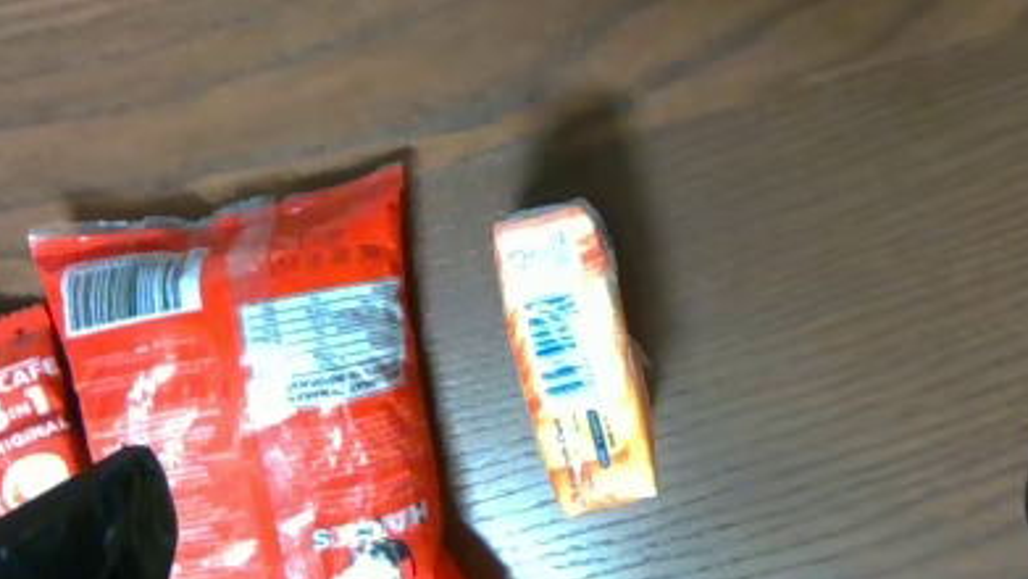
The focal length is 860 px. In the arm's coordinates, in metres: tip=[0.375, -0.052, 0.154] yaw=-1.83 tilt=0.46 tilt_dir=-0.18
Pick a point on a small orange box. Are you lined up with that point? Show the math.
Small orange box: pixel (577, 364)
Going straight down, the gripper lands at: (597, 351)
Gap right in the image ~ -0.005 m
Gap up in the image ~ -0.003 m
Image right, in the arm's axes = (cos(yaw), sin(yaw)) = (cos(-1.83), sin(-1.83)) = (-0.256, -0.967)
Image up, in the arm's axes = (-sin(yaw), cos(yaw)) = (0.967, -0.256)
Move = gap right * image right + gap up * image up = -0.005 * (-0.256, -0.967) + (-0.003) * (0.967, -0.256) = (-0.002, 0.006) m
New position = tip + move = (0.375, -0.052) + (-0.002, 0.006) = (0.373, -0.046) m
Distance to move = sqrt((-0.002)**2 + 0.006**2) = 0.006 m
Lined up (within 0.02 m)? 0.006 < 0.02, so yes
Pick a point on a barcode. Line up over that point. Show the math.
Barcode: pixel (122, 290)
Going straight down, the gripper lands at: (597, 351)
Gap right in the image ~ -0.133 m
Gap up in the image ~ 0.011 m
Image right, in the arm's axes = (cos(yaw), sin(yaw)) = (cos(-1.83), sin(-1.83)) = (-0.256, -0.967)
Image up, in the arm's axes = (-sin(yaw), cos(yaw)) = (0.967, -0.256)
Move = gap right * image right + gap up * image up = -0.133 * (-0.256, -0.967) + 0.011 * (0.967, -0.256) = (0.045, 0.126) m
New position = tip + move = (0.375, -0.052) + (0.045, 0.126) = (0.420, 0.074) m
Distance to move = sqrt(0.045**2 + 0.126**2) = 0.134 m
Already lined up (within 0.02 m)? 0.134 >= 0.02, so no
